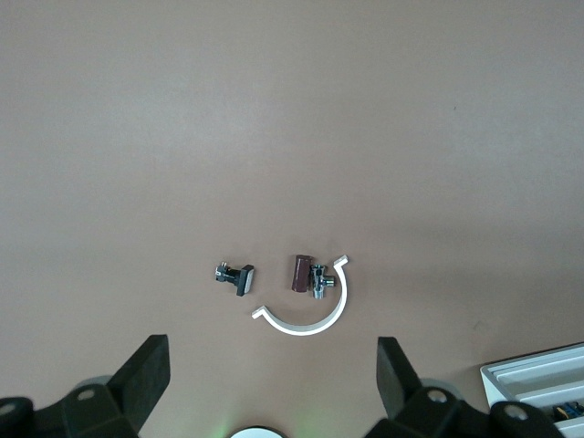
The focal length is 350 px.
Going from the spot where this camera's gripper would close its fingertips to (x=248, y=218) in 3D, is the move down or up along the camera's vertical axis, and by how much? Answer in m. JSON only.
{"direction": "up", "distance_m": 0.070}

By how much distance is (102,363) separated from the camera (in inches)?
27.02

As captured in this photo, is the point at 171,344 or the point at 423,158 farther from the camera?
the point at 171,344

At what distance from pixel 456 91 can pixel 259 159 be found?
34.4 cm

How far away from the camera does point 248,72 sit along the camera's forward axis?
0.588m

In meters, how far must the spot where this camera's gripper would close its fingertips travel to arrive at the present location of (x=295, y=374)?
0.554

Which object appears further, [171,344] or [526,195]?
[171,344]

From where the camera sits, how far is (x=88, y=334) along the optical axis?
679 mm

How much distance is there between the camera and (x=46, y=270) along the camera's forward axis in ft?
2.173

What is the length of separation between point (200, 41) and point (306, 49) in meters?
0.177

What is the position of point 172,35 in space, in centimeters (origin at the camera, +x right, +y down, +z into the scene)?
(-20.5, -31.3, 58.4)

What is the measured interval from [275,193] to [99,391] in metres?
0.522

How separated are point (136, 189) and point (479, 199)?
599 millimetres

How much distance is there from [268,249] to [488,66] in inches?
18.68

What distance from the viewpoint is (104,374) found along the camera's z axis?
2.262 ft

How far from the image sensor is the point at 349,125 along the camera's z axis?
59.3cm

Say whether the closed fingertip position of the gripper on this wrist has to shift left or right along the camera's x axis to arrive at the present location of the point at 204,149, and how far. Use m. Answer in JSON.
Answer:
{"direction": "left", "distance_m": 0.146}

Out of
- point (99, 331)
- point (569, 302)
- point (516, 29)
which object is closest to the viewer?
point (516, 29)

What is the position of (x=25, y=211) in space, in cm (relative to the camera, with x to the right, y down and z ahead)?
(-49.7, -2.1, 64.6)

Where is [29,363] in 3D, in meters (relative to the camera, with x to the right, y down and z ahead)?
(-0.525, 0.279, 0.694)

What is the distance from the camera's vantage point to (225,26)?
1.895 ft

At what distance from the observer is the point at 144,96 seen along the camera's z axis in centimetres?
60.2

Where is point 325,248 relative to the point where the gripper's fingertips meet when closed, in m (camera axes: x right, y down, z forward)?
(0.064, -0.017, 0.464)

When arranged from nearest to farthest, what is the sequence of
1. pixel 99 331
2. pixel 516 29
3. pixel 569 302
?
pixel 516 29
pixel 569 302
pixel 99 331

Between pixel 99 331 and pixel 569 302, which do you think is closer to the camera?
pixel 569 302

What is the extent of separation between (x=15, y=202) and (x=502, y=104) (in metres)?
0.871

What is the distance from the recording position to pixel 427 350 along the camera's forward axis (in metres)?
0.649
